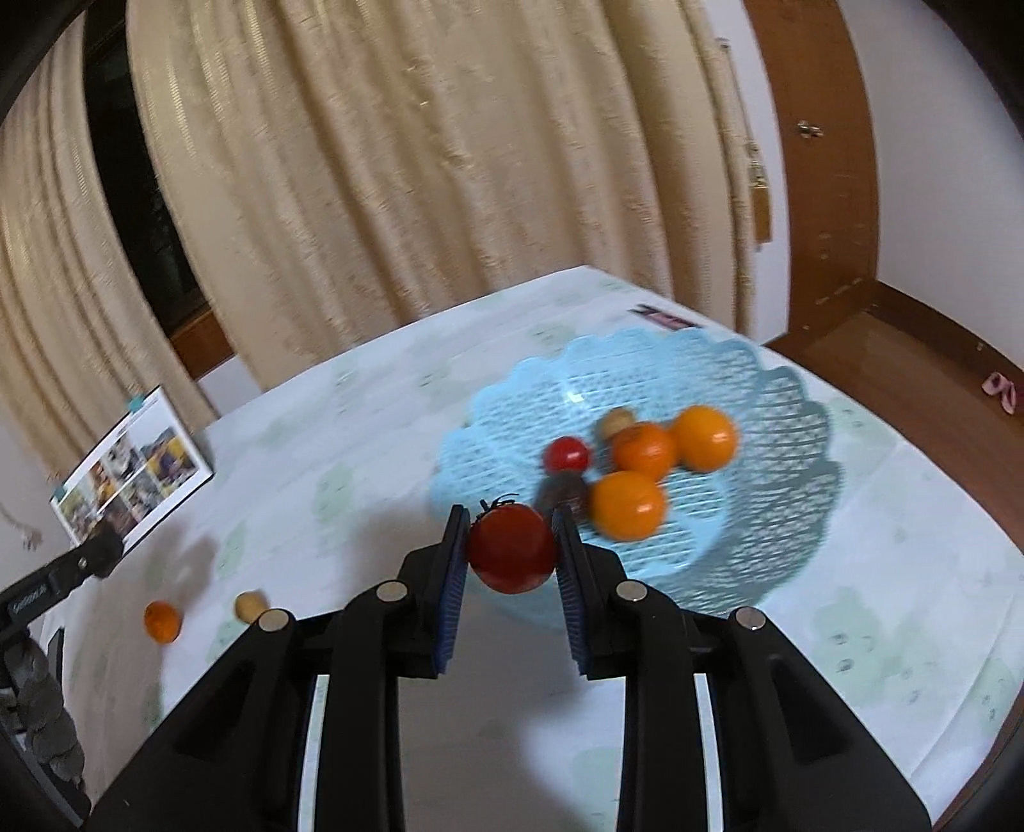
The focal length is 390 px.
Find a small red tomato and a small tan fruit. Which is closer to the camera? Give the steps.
Small red tomato: pixel (567, 453), depth ≈ 23.6 cm
Small tan fruit: pixel (250, 605), depth ≈ 21.1 cm
Compare the depths: 21.1 < 23.6
Closer: small tan fruit
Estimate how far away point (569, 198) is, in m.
0.693
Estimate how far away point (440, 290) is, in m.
0.766
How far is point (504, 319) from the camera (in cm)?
47.7
